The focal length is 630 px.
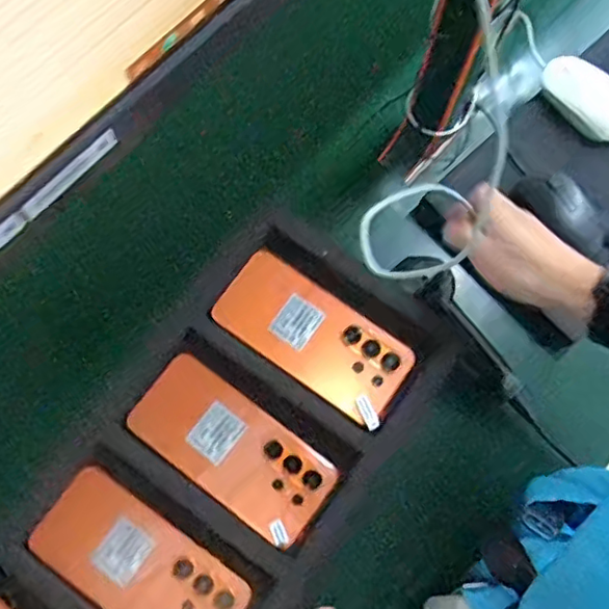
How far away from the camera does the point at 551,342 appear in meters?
0.657

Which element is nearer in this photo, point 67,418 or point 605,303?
point 605,303

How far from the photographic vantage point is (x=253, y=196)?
55.4 centimetres

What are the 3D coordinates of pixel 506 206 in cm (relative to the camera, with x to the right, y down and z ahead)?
(16.6, -8.1, 51.4)

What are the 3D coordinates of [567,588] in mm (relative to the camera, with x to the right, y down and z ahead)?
(144, 156, 343)

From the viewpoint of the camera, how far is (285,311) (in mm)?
550

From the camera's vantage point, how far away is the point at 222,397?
1.720 ft

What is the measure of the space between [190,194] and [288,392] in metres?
0.186

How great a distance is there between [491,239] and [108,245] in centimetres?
30.5

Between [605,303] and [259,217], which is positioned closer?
[605,303]

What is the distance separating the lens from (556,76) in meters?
0.661

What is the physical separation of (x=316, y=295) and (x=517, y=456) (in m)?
0.259

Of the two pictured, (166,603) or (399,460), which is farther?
(399,460)

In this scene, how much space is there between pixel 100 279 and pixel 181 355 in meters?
0.091

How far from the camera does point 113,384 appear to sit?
0.515 meters

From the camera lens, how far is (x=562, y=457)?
61.5 centimetres

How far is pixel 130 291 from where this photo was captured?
1.706 feet

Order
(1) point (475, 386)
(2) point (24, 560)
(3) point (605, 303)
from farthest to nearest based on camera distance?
(1) point (475, 386)
(2) point (24, 560)
(3) point (605, 303)

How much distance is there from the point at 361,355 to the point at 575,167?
362mm

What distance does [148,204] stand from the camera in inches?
20.40

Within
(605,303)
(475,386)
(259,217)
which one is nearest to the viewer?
(605,303)

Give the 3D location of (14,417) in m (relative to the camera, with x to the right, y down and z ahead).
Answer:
(-0.227, 0.088, 0.490)

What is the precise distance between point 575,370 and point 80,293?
1.621 feet
